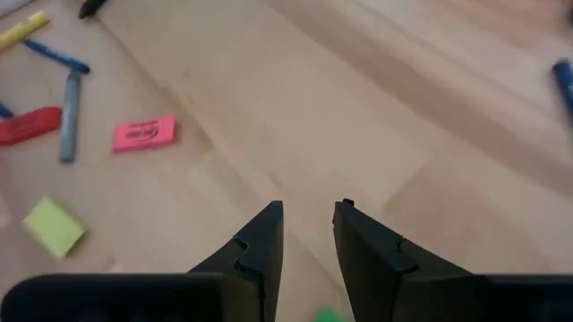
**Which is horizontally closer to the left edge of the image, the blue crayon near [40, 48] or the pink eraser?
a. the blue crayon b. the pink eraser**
a.

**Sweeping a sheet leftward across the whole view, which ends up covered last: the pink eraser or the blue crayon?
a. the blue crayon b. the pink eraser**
a.

